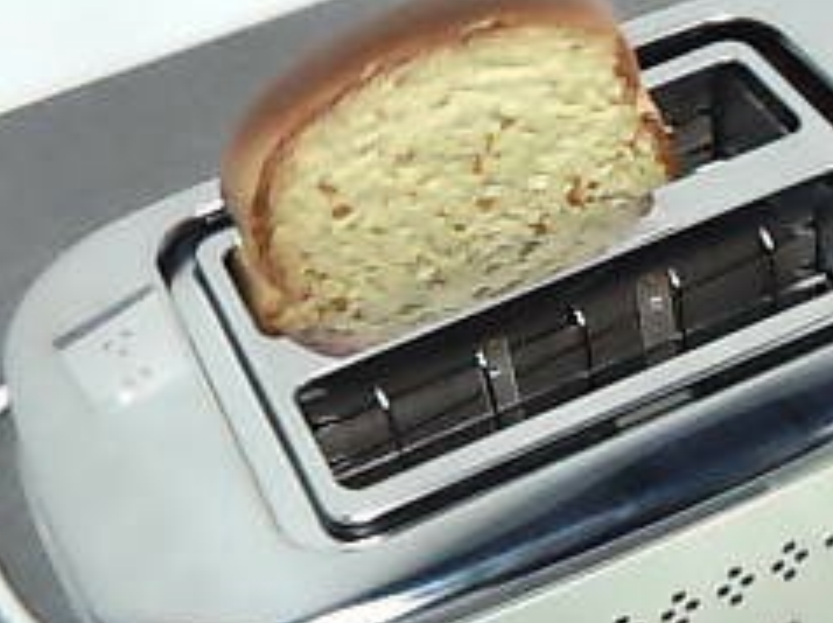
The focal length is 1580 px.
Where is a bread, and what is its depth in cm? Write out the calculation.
Pixel: (467, 141)
Opposite edges: (244, 238), (640, 69)
Apparent span = sqrt((640 - 244)**2 + (238 - 69)**2) = 431 px
True span ~ 9.9 cm
Distance = focal length * true span / apparent span = 1580 * 9.9 / 431 = 36.3 cm
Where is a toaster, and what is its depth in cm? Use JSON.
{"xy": [523, 614], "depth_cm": 32.0}
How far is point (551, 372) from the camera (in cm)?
36.6
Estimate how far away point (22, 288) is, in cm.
66.6
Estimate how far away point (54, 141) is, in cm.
73.1
